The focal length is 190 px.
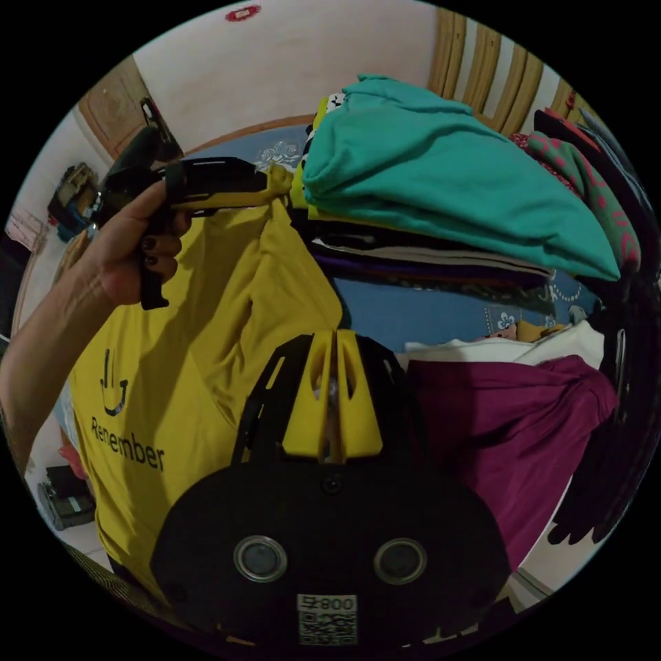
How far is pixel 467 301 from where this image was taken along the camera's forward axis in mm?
270

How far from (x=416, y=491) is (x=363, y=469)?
0.056 ft

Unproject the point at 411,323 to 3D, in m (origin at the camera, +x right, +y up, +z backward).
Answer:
(0.116, 0.022, -0.270)

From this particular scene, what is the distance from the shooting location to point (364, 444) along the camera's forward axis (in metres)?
0.061

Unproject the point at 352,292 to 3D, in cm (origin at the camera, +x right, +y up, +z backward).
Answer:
(3.0, 6.8, -28.5)

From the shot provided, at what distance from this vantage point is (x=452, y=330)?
10.33 inches

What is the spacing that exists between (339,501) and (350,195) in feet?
0.522

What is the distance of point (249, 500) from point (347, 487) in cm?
2.8

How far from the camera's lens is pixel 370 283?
0.943ft

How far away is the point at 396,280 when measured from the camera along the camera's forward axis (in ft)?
0.938

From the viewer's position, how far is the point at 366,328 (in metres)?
0.270

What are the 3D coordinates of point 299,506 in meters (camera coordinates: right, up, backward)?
(-0.009, -0.044, -0.039)

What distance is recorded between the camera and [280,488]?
4.3 cm

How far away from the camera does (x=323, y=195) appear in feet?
0.376

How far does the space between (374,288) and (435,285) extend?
0.101m

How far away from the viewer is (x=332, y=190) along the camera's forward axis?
110mm

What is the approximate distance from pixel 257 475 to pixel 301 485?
0.013m
